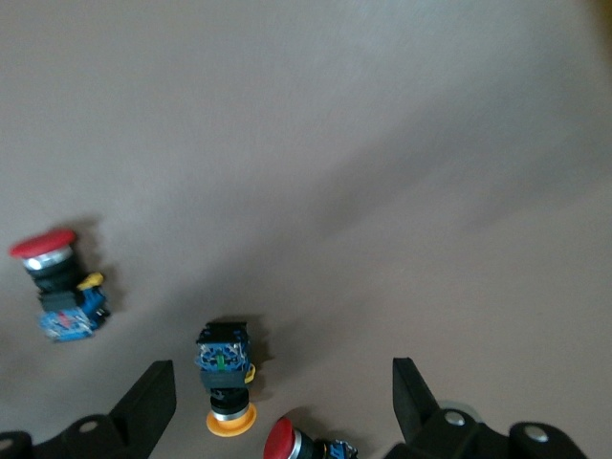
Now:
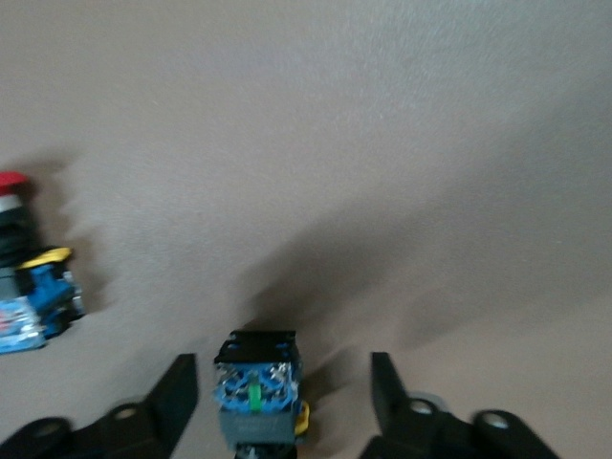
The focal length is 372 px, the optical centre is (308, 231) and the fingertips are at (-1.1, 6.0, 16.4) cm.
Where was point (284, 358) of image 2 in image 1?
[237, 340]
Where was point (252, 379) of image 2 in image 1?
[219, 352]
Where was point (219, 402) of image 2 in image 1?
[199, 365]
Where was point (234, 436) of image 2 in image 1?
[209, 384]
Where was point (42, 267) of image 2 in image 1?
[87, 288]
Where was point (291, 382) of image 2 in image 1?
[241, 354]
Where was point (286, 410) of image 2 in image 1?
[239, 369]
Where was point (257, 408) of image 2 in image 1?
[222, 369]
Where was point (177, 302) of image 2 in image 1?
[171, 305]
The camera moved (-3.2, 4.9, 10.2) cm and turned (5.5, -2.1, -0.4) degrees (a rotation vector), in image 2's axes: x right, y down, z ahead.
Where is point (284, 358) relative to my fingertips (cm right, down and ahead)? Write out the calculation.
Same point in image 1: (237, 340)
Lens distortion: small
Corrected for the turn = (237, 340) rotated by (-5.5, 2.1, 0.4) degrees = (248, 379)
Shift in x = 248 - 284 = -36 px
Pixels from centre = 248 - 308 = -60 px
Depth = (focal length * move right - pixels from centre * move ahead) / shift = (372 * (-3.2) - (-60) * 10.2) / (-36) = (-1190.4 - (-612)) / (-36) = -578.4 / (-36) = 16.1 cm
Right of the camera = (x - centre x) * depth / focal length = (284 - 308) * 16.1 / 372 = -1.0 cm
Down from the camera = (y - centre y) * depth / focal length = (358 - 231) * 16.1 / 372 = 5.5 cm
Offset = (right, down, depth) - fingertips = (-1.0, 5.5, 16.1) - (-1.1, 6.0, 16.4) = (0.1, -0.5, -0.3) cm
Between the fingers? yes
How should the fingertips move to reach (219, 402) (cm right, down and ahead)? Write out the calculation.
Same point in image 1: (199, 365)
Lens distortion: small, but the shift is too small to rely on once the turn is undone
Depth by eye ≈ 15.3 cm
Right of the camera = (x - centre x) * depth / focal length = (219 - 308) * 15.3 / 372 = -3.7 cm
Down from the camera = (y - centre y) * depth / focal length = (402 - 231) * 15.3 / 372 = 7.0 cm
Offset = (right, down, depth) - fingertips = (-3.7, 7.0, 15.3) - (-1.1, 6.0, 16.4) = (-2.6, 1.0, -1.1) cm
Between the fingers? maybe
